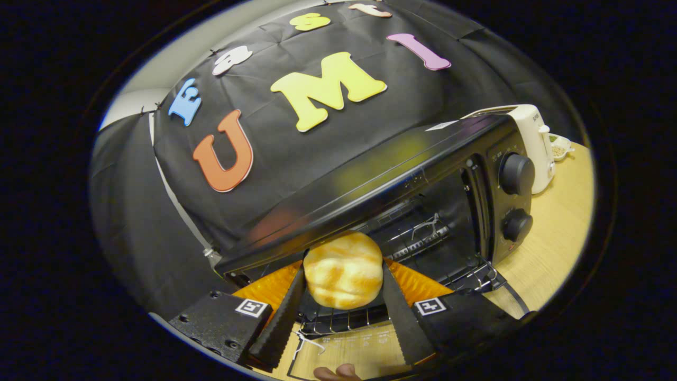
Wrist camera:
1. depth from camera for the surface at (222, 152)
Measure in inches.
21.0 inches
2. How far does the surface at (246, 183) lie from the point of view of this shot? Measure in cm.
54.2 centimeters
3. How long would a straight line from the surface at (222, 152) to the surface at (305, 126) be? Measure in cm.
35.3 centimeters
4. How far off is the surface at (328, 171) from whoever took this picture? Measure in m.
0.505 meters
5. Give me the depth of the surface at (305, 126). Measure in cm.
49.8 centimeters
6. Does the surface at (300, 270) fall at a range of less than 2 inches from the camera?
no
